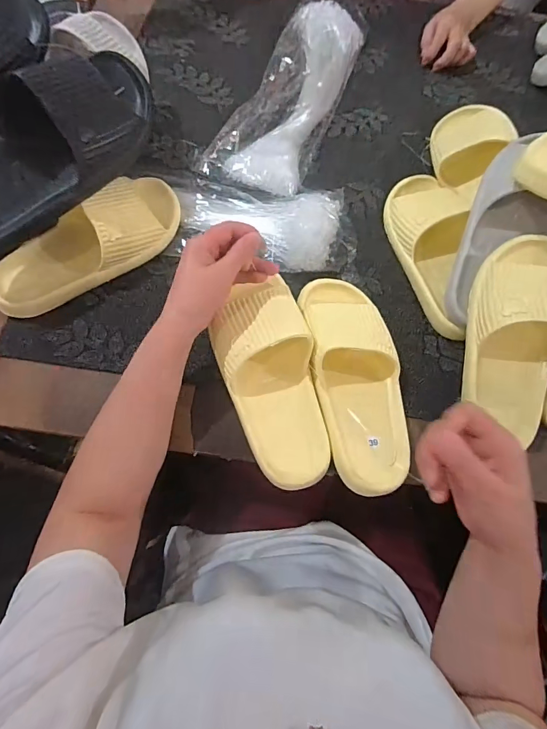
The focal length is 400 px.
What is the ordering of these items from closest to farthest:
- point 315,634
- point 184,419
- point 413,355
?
point 315,634 → point 184,419 → point 413,355

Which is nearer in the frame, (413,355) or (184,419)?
(184,419)

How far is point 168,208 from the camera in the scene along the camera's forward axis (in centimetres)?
52.9

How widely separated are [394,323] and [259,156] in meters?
0.30

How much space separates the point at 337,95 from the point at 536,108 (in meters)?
0.37

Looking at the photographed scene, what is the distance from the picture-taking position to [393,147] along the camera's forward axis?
25.42 inches

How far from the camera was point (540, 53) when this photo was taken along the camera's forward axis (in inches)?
29.76

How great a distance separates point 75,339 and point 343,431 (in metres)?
0.33

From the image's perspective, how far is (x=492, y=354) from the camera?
19.27 inches

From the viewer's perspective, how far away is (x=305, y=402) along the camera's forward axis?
444 millimetres

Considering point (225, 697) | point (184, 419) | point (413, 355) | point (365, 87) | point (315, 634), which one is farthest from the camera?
point (365, 87)

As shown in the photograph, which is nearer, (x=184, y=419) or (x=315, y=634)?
(x=315, y=634)

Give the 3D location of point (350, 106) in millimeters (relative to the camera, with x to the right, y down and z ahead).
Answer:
(131, -442, 694)

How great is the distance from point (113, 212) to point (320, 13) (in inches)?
21.47

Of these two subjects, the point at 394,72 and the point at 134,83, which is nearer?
the point at 134,83

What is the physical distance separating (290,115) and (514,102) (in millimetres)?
427

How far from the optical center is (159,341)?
392 mm

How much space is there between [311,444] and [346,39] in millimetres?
709

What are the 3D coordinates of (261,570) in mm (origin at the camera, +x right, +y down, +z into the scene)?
(-13, 225, 441)

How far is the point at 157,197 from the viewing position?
20.61 inches

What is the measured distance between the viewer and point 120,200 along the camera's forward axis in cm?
49.6

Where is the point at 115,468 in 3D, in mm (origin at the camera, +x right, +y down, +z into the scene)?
(-150, 99, 384)

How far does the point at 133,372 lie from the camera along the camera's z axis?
0.39 meters
